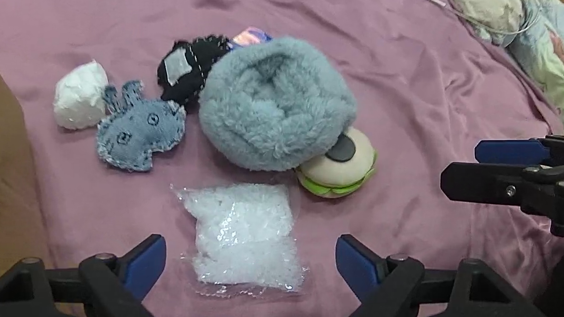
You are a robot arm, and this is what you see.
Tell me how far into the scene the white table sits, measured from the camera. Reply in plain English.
I can't tell, because I don't see any white table.

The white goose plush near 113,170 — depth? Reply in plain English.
I can't tell, because I don't see any white goose plush.

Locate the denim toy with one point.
140,133

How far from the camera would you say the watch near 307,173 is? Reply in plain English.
I can't answer that: there isn't a watch in the photo.

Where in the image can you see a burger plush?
339,169

